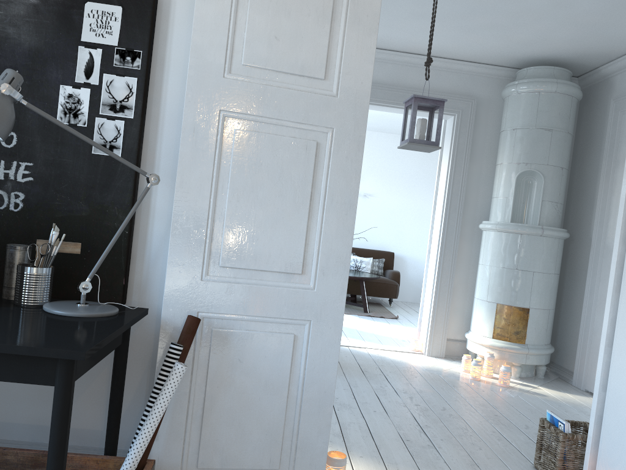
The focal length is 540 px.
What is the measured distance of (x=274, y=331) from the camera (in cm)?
200

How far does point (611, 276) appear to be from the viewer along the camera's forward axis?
2507 millimetres

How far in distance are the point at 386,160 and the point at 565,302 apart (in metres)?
4.65

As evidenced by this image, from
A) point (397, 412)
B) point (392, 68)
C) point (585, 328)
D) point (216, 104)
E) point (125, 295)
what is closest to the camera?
point (216, 104)

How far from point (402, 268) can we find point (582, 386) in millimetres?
4790

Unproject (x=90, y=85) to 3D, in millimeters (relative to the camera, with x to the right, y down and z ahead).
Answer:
(-807, -577, 1969)

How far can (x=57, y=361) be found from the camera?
4.41 feet

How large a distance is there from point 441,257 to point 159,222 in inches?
143

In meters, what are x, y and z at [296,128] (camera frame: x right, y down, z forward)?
(-0.06, -0.42, 1.98)

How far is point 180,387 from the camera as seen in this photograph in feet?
6.34

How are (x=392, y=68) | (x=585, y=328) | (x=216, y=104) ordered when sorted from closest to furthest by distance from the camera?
(x=216, y=104)
(x=585, y=328)
(x=392, y=68)

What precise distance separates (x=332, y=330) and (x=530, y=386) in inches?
123

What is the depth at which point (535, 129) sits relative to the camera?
470cm

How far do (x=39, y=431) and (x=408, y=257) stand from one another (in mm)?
7699

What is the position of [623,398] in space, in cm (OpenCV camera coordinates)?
(134, 66, 235)

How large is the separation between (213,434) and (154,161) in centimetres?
103

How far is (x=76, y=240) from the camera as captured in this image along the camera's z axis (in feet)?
6.52

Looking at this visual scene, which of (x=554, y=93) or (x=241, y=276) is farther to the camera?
(x=554, y=93)

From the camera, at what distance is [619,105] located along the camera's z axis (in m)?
4.53

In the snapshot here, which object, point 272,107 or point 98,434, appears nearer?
point 272,107

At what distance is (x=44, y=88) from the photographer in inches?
77.1

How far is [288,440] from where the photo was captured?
204cm

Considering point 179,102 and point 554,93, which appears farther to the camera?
point 554,93
